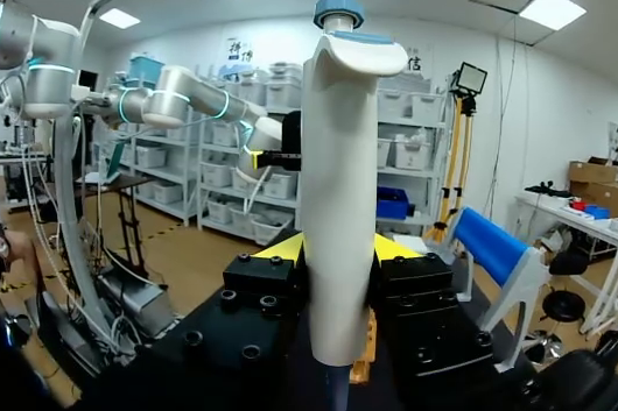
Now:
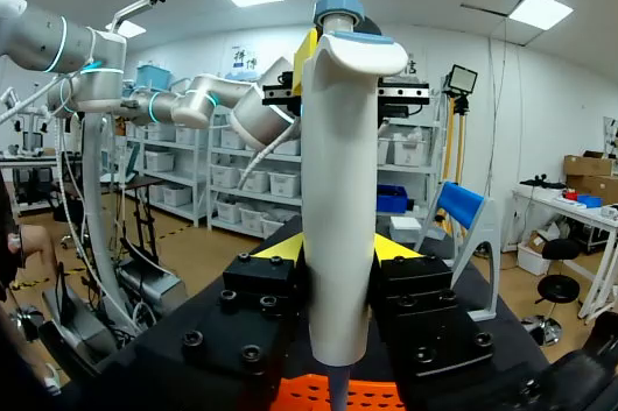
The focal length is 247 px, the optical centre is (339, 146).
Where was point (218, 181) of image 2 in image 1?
[209, 179]
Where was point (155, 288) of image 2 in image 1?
[136, 299]
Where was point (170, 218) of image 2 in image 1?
[161, 216]
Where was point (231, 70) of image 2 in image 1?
[226, 63]
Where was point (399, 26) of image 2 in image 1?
[405, 20]
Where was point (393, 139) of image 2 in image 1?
[395, 140]
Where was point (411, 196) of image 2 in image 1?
[411, 200]
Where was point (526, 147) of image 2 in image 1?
[532, 151]
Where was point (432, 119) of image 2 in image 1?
[436, 119]
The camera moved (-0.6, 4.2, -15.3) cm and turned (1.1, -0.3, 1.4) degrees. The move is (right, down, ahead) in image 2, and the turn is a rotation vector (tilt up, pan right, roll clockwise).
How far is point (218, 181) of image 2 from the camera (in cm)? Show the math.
In image 1: (209, 179)
Lens distortion: too large to triangulate
Depth by eye ≈ 241.8 cm
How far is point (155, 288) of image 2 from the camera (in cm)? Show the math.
In image 1: (136, 299)
Lens distortion: too large to triangulate
Depth by eye ≈ 78.8 cm
